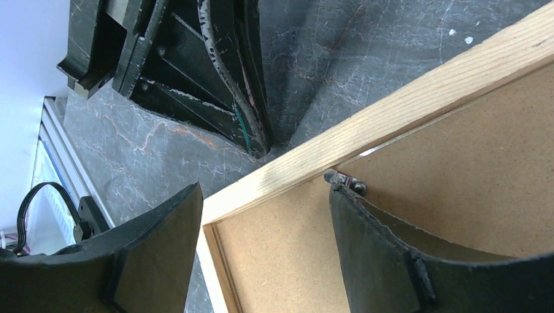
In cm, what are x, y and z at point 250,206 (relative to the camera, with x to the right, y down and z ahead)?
(-1.6, 3.1, 19.2)

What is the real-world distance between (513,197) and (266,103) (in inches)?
4.40

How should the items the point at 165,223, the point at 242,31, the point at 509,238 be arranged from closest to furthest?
the point at 165,223, the point at 509,238, the point at 242,31

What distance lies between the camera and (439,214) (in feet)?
0.42

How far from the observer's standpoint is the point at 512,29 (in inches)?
4.10

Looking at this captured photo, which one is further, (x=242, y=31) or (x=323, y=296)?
(x=323, y=296)

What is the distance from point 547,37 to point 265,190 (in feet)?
0.43

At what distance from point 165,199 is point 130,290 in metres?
0.21

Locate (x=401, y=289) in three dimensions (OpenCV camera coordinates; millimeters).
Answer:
(28, 30, 72)

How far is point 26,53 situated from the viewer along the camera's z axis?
431 millimetres

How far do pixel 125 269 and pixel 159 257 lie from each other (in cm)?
2.2

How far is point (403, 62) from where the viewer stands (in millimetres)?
142

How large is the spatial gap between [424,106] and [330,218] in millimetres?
70

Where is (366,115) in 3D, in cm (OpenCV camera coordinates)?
(3.7, -1.7, 13.4)

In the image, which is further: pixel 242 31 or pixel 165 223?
pixel 242 31

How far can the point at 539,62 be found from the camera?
10.2 cm

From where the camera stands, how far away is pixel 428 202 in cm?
13.0

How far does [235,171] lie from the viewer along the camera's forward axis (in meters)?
0.21

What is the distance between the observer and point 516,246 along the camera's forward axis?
114 millimetres

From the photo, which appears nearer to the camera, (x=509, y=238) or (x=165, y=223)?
(x=165, y=223)

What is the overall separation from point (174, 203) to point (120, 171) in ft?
0.81

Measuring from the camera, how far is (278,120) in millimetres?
188

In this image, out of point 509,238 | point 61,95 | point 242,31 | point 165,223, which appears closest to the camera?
point 165,223
